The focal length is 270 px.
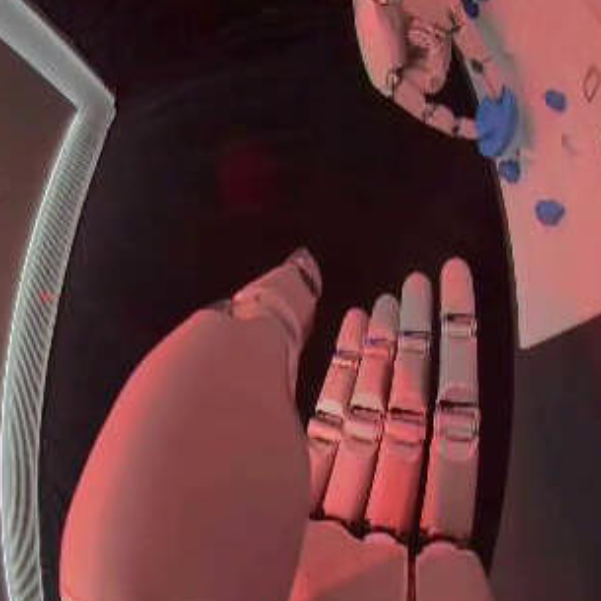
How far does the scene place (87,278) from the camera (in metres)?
0.99

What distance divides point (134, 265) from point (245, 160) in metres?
0.53

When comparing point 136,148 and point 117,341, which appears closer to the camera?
point 117,341

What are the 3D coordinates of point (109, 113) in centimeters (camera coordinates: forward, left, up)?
(141.0, 124.1, 110.0)

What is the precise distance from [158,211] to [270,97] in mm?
588

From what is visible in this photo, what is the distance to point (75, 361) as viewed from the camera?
2.859 feet

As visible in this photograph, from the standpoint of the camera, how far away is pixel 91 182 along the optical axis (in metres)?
1.24

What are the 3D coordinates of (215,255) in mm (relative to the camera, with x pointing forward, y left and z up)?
(841, 268, 122)

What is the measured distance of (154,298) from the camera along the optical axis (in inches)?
33.54

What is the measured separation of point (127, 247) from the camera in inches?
38.11

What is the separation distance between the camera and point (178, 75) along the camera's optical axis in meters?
1.29

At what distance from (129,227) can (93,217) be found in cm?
36.1

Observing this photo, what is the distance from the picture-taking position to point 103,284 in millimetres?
946

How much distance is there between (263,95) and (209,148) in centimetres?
28.9

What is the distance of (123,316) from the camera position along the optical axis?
86.7 centimetres

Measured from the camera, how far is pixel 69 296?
1.00 meters

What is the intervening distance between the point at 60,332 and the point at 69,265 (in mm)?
301

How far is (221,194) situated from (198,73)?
80.6cm

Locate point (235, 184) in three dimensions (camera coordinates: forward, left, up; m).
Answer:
(0.912, 0.220, 0.334)
